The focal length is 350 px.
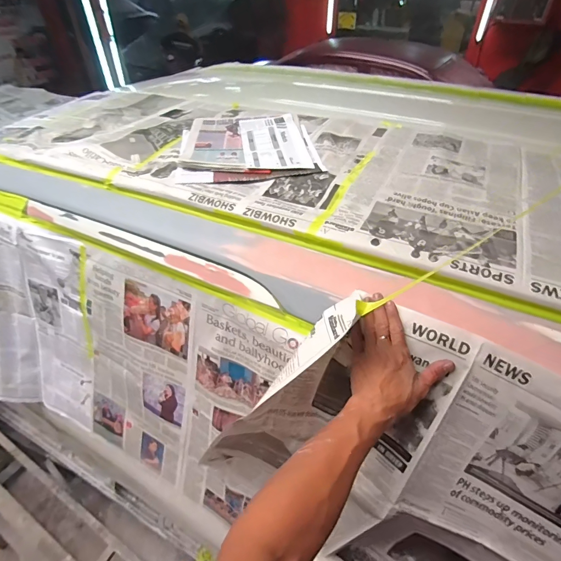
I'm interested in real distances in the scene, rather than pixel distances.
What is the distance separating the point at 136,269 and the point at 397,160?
62.6 centimetres

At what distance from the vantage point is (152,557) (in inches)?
75.51

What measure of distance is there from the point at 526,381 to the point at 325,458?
0.298 metres

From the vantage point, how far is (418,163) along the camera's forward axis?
2.548 feet

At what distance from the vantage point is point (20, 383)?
3.448 feet

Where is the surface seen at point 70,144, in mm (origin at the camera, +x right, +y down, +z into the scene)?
(-527, -341, 873)

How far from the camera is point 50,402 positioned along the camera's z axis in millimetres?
1059

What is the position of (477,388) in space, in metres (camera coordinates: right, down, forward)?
(0.275, 0.151, 0.486)

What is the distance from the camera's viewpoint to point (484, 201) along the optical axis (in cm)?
65.9

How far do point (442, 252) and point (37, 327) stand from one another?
1039mm

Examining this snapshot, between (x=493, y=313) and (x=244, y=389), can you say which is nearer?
(x=493, y=313)

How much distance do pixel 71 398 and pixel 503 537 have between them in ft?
3.481

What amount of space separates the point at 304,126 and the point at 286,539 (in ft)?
2.985

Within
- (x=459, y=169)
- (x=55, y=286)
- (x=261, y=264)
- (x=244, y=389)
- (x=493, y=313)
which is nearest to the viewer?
(x=493, y=313)

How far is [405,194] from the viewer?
67.7 cm

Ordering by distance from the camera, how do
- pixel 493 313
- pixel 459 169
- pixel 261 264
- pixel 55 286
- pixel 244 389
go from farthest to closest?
pixel 55 286, pixel 459 169, pixel 244 389, pixel 261 264, pixel 493 313

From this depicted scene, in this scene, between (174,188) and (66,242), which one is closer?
(174,188)

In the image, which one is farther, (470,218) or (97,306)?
(97,306)

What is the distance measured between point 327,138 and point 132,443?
3.088 feet

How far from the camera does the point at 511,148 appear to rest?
2.803 ft

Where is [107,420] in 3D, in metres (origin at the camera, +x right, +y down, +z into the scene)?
(-0.470, 0.381, 0.946)

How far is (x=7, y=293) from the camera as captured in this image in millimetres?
949

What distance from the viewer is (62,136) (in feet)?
3.211
